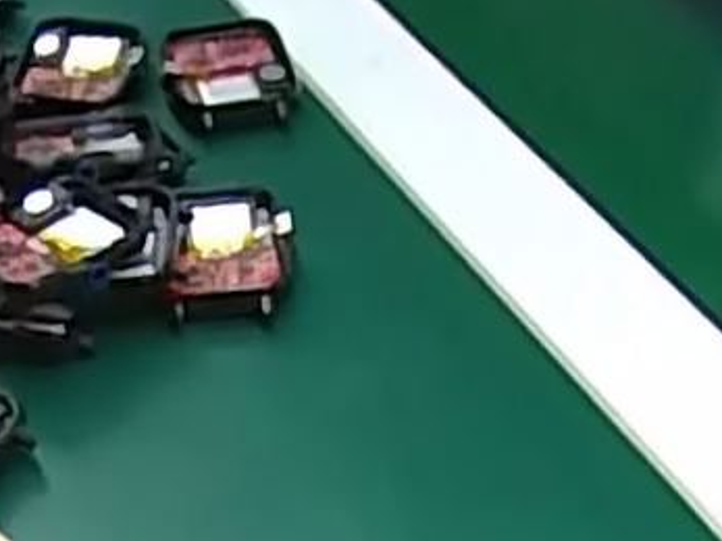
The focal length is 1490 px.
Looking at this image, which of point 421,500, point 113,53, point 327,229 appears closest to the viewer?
point 421,500

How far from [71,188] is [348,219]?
7.8 cm

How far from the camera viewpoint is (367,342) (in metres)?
0.372

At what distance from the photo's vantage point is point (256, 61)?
456 millimetres

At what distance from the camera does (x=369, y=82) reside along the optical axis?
1074mm

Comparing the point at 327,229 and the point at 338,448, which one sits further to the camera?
the point at 327,229

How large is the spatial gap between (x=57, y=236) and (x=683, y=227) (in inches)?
34.89

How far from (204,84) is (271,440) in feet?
0.452

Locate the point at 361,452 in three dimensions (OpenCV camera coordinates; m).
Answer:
(0.000, 0.042, 0.342)

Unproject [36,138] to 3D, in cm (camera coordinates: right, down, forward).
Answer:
(-9.0, -3.7, 40.9)

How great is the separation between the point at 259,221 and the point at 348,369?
0.057 m

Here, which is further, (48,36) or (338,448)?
(48,36)

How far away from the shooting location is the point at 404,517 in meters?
0.332

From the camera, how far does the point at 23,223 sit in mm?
371

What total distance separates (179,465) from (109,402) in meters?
0.031

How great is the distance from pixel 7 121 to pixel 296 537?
0.517ft

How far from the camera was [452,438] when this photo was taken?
34.7cm

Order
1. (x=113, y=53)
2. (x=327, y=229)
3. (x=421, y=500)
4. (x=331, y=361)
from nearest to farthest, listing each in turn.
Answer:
(x=421, y=500), (x=331, y=361), (x=327, y=229), (x=113, y=53)

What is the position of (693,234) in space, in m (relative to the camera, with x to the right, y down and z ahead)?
(0.262, -0.029, 1.208)

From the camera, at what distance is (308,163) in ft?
1.442

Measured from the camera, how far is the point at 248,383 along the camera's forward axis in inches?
14.60

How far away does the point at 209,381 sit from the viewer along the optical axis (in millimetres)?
376
